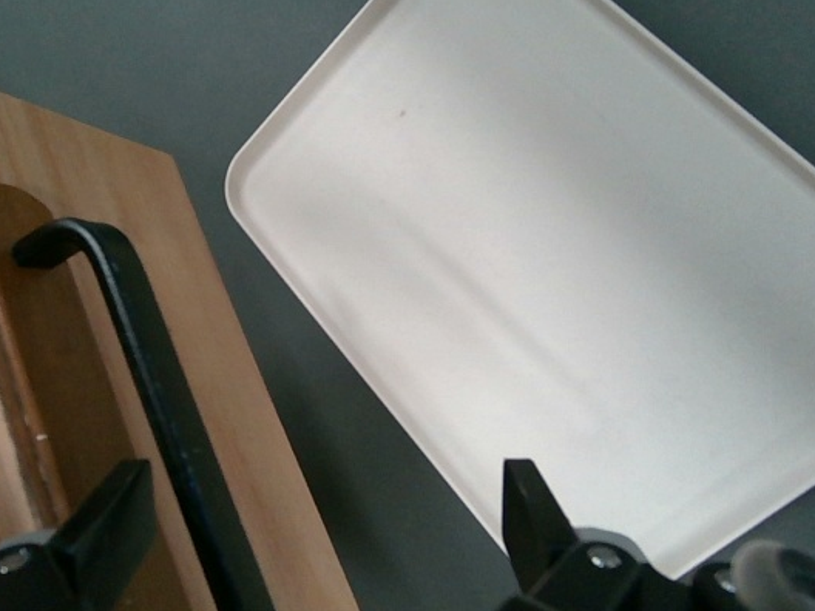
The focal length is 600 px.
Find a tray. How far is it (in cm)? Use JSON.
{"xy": [553, 250], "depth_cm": 35.6}
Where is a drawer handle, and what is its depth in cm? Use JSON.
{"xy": [153, 389], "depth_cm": 14.2}
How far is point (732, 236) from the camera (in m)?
0.321
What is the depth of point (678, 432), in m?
0.329
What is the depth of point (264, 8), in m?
0.431
